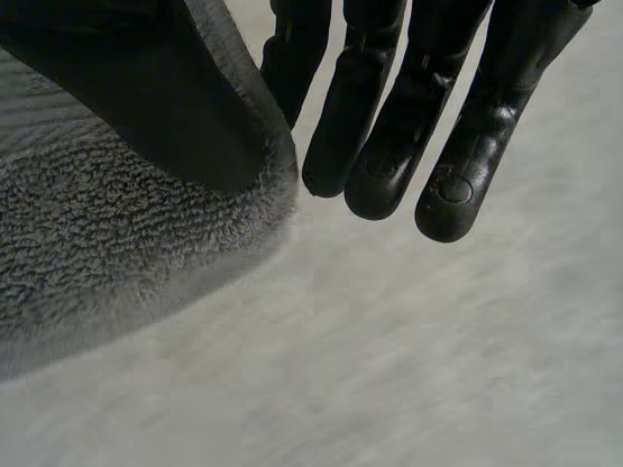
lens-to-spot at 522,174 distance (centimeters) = 67.8
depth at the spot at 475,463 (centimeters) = 66.1
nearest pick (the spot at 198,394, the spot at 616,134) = spot at 198,394
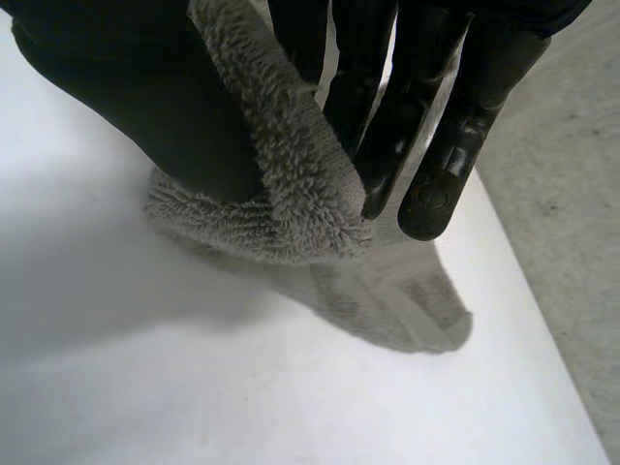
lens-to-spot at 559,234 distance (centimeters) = 58.2
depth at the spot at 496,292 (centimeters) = 52.2
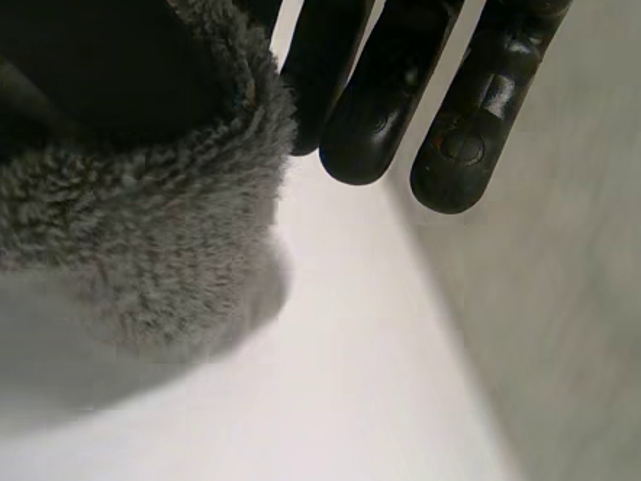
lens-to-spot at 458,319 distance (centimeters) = 66.9
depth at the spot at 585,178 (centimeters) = 60.7
